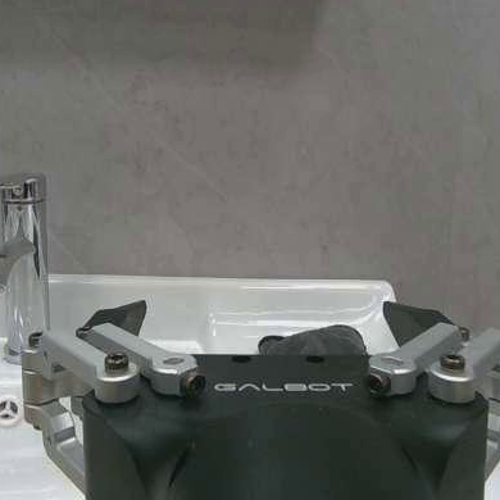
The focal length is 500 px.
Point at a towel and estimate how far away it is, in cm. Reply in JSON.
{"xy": [313, 342], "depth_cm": 48.8}
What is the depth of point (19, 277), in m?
0.494
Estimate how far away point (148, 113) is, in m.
0.569
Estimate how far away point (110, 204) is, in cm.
57.9
